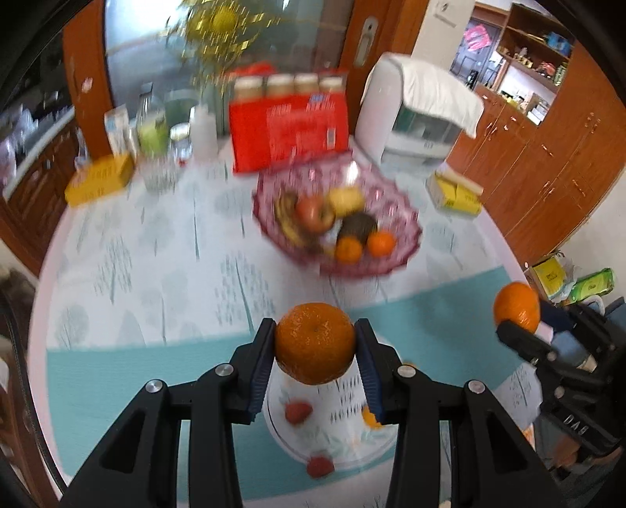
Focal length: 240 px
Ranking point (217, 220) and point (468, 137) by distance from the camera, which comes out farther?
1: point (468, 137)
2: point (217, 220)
1: point (468, 137)
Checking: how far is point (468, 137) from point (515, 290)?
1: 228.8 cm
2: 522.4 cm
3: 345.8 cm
1: 228.8 cm
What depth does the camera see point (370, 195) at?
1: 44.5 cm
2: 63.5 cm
1: 44.5 cm
